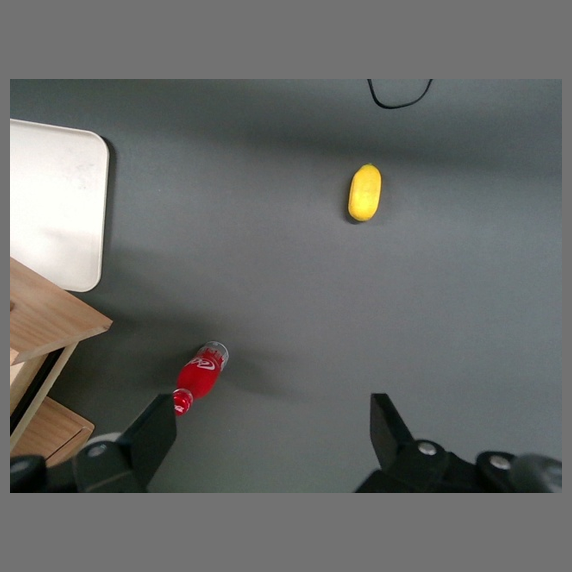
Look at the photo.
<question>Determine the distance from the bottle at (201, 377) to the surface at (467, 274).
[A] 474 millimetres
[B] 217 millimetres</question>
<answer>A</answer>
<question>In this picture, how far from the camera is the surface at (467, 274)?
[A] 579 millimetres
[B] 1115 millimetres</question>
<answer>A</answer>
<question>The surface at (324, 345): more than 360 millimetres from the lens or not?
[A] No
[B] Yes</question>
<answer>B</answer>
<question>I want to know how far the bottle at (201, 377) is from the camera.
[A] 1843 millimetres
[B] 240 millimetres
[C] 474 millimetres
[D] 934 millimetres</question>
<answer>C</answer>
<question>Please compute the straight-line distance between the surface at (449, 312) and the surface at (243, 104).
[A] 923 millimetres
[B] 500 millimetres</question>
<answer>B</answer>
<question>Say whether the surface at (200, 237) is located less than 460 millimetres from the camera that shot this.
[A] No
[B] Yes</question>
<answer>A</answer>
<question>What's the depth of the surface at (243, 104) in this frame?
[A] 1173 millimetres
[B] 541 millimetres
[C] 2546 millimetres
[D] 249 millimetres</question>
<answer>B</answer>
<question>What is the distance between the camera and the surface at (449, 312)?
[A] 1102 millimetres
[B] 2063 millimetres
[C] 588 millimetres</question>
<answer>C</answer>
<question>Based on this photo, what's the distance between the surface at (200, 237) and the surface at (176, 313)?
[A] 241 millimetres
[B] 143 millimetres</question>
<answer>B</answer>
